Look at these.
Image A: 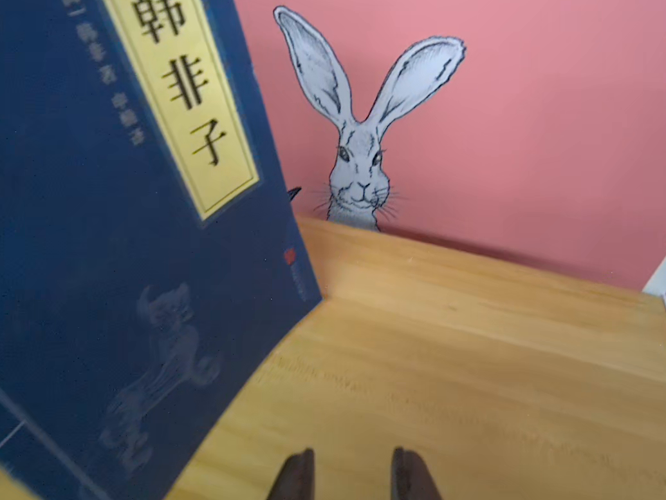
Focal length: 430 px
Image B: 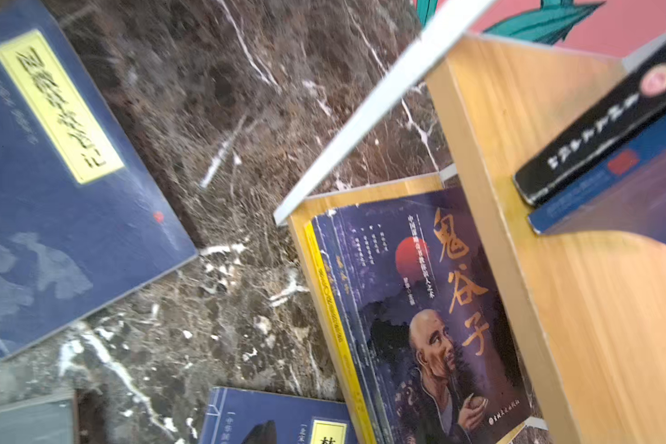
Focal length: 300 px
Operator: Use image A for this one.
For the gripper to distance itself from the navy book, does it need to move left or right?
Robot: Right.
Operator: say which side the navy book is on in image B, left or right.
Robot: Left.
